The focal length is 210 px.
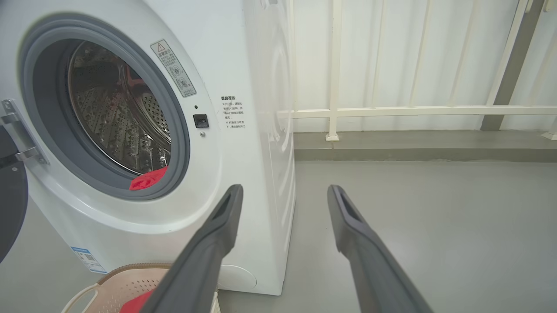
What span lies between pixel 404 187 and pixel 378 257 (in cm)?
101.3

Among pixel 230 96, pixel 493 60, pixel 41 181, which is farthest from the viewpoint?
pixel 493 60

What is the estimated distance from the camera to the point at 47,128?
408 millimetres

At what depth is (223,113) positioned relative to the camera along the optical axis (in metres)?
0.313

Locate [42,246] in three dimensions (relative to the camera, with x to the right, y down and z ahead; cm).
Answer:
(-93.5, 28.8, 79.6)

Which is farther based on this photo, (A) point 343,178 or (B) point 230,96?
(A) point 343,178

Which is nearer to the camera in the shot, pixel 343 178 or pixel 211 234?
pixel 211 234

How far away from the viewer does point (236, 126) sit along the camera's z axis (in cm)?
32.1

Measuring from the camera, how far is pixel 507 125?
1.209 meters

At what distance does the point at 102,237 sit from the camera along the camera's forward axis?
1.717 feet

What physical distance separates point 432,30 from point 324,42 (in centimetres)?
52.6

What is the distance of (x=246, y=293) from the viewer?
0.572m

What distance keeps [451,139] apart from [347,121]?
56.7 centimetres

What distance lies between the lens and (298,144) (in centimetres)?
125.6

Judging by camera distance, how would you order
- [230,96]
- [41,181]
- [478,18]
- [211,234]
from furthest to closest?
[478,18] → [41,181] → [230,96] → [211,234]

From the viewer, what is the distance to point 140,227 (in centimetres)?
49.3

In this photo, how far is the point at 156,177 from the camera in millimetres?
451

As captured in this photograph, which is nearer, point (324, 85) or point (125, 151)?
point (125, 151)

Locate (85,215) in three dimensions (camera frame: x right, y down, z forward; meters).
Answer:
(-0.458, 0.099, 0.490)

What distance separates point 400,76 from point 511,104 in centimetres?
67.7

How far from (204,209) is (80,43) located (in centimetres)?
40.4

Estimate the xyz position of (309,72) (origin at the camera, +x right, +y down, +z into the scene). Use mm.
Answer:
(173, -572, 1202)

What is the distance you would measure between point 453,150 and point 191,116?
124.9 centimetres
